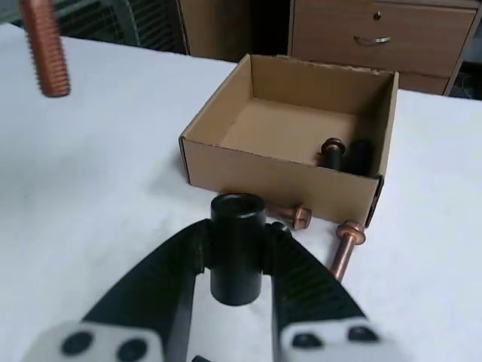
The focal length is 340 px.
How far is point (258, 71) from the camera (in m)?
0.380
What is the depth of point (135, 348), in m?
0.073
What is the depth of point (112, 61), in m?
0.498
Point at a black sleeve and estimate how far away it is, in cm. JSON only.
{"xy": [237, 260], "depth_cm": 12.8}
